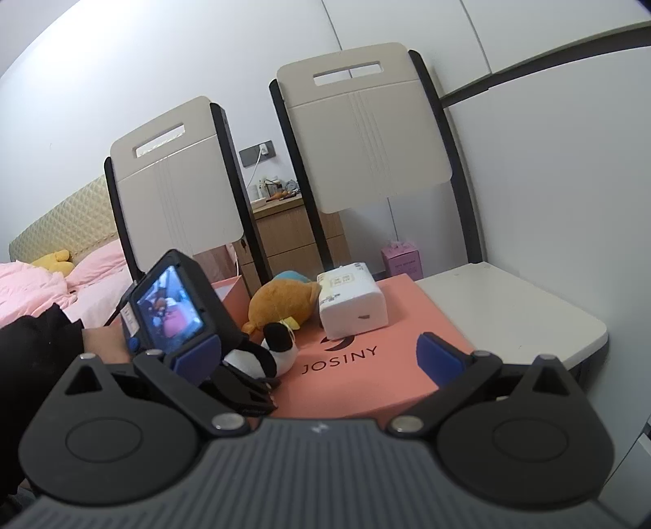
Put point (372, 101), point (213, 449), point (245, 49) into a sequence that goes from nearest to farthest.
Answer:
point (213, 449)
point (372, 101)
point (245, 49)

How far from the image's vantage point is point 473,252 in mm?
594

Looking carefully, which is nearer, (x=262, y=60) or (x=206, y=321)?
(x=206, y=321)

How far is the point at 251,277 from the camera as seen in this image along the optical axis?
1115 millimetres

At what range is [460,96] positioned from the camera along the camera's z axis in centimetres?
48.4

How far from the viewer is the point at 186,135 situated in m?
0.580

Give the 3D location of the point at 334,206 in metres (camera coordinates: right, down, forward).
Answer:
(0.035, -0.109, 0.588)

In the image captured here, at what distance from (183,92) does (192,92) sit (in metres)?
0.053

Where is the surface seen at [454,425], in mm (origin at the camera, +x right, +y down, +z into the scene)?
(29, 34, 53)

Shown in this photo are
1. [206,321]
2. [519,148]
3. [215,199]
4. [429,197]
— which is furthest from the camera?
[429,197]

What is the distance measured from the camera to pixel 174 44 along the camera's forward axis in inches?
47.92

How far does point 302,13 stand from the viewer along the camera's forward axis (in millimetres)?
1192

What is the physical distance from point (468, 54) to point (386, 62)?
7.61 inches

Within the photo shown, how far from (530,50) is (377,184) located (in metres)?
0.389

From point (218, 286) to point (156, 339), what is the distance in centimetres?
41.9

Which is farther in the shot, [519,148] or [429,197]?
[429,197]

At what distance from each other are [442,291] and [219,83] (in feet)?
4.677

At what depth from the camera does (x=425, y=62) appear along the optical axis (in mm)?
562

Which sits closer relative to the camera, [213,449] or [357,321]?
[213,449]

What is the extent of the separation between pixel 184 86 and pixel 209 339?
1642 mm

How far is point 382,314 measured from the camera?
1.317ft

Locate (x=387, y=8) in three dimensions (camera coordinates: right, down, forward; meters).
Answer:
(0.194, -0.693, 0.598)

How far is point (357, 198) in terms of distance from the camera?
58.6cm
